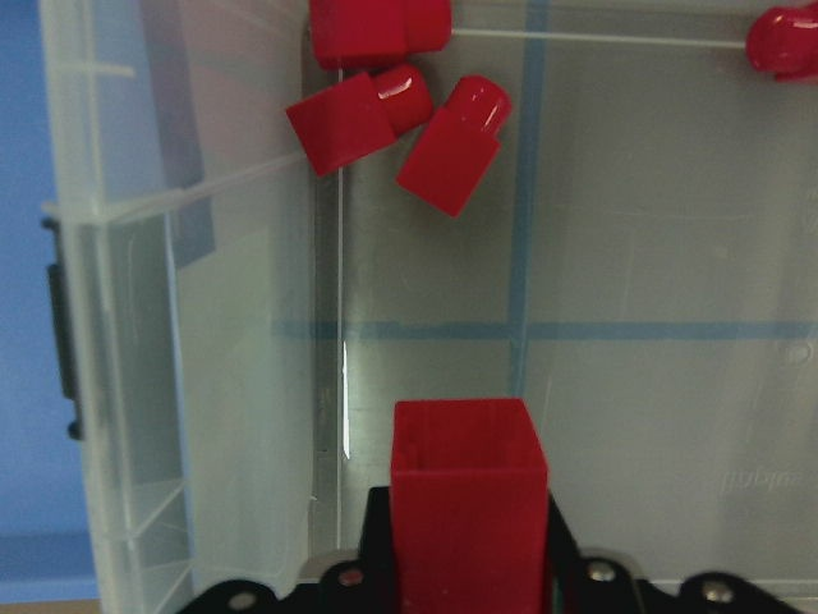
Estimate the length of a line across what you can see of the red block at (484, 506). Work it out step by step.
Physical size ≈ 3.2 cm
Endpoints: (391, 506), (546, 506)
Size in the image = 546 − 391 = 155 px
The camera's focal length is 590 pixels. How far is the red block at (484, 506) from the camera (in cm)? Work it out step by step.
Distance = focal length × physical size ÷ size in the image = 590 × 3.2 ÷ 155 = 12.2 cm
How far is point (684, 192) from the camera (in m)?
0.295
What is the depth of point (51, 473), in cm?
33.4
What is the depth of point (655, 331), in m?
0.318
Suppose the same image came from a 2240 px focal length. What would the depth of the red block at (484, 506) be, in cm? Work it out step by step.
Distance = focal length × physical size ÷ size in the image = 2240 × 3.2 ÷ 155 = 46.2 cm
